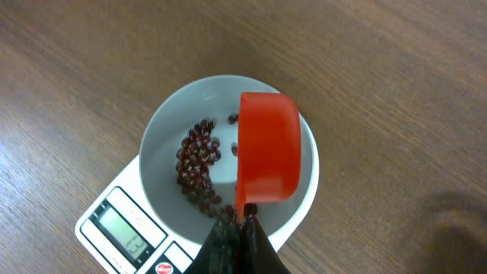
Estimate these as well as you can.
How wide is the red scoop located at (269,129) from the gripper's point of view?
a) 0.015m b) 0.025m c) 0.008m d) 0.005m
b

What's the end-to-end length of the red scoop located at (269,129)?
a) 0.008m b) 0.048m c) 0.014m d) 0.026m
b

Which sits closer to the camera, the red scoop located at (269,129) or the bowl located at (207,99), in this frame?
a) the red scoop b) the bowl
a

